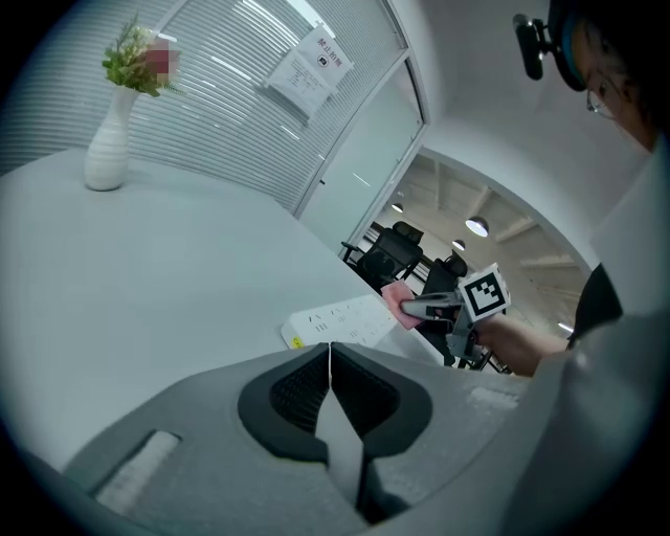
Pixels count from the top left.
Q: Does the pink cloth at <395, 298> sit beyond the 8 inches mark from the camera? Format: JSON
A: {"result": true}
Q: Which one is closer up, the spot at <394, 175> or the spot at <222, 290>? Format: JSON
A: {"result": "spot at <222, 290>"}
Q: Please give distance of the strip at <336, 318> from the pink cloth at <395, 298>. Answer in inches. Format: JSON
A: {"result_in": 6.7}
